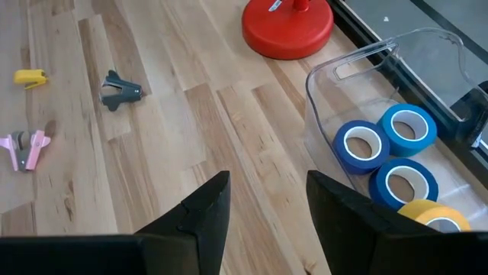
Prompt: Sweeping the pink staple remover farther from the yellow roll: fingers go on which side of the pink staple remover, right or left, in the camera view? Return JSON.
Response: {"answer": "right"}

Prompt: If a robot used the yellow roll's position as its estimate of where the pink staple remover is, which way would that estimate be off in the image, right or left? Return JSON.
Response: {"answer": "right"}

